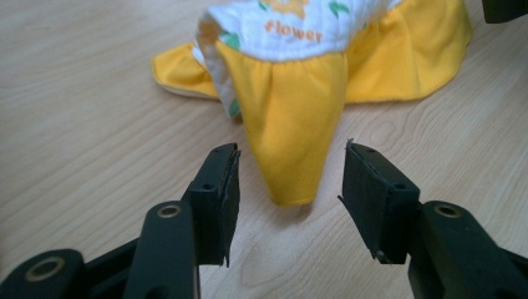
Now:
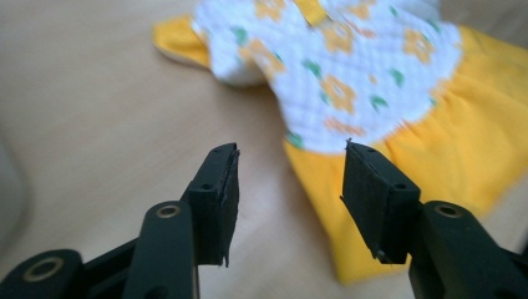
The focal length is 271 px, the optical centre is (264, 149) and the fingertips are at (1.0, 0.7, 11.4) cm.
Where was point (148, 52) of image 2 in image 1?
[152, 90]
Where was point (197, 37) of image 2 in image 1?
[202, 68]
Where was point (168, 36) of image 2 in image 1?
[170, 70]
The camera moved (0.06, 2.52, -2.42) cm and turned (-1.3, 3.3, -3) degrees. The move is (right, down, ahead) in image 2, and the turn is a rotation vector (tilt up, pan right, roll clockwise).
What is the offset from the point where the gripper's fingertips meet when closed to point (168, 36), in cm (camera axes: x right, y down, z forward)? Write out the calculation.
In image 1: (170, 70)
Lens distortion: small
Corrected for the turn = (170, 70) rotated by (1.3, -3.3, 3) degrees = (156, 56)
Disparity in y = 56 − 36 = 20 px
Pixels from centre = 56 − 149 = -93 px
Depth = (focal length × move down − pixels from centre × move ahead) / disparity = (271 × 2.52 − (-93) × (-2.42)) / 20 = (682.92 − 225.06) / 20 = 457.86 / 20 = 22.9 cm
Right of the camera = (x − centre x) × depth / focal length = (168 − 264) × 22.9 / 271 = -8.1 cm
Down from the camera = (y − centre y) × depth / focal length = (36 − 149) × 22.9 / 271 = -9.5 cm
Offset = (right, down, depth) − fingertips = (-8.1, -9.5, 22.9) − (1.0, 0.7, 11.4) = (-9.1, -10.2, 11.5) cm
If I closed now, would that point be between the fingertips? no
